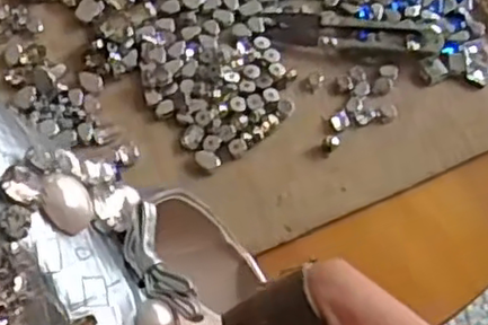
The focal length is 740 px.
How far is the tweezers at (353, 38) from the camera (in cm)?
42.8
